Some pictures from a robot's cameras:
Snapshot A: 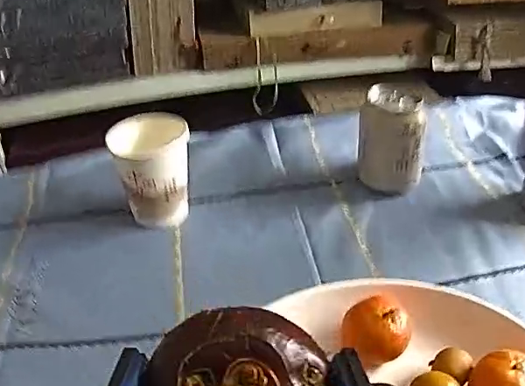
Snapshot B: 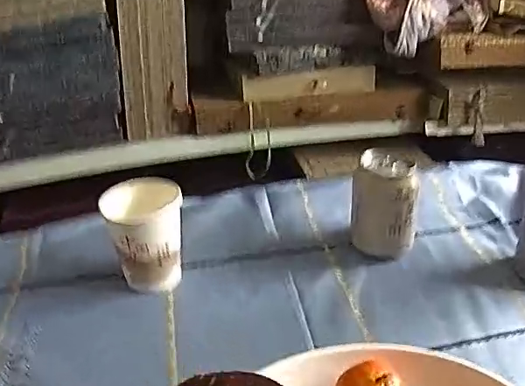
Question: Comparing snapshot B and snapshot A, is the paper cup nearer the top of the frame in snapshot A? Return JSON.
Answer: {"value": "yes"}

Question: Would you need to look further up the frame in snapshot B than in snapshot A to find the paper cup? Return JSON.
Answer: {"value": "no"}

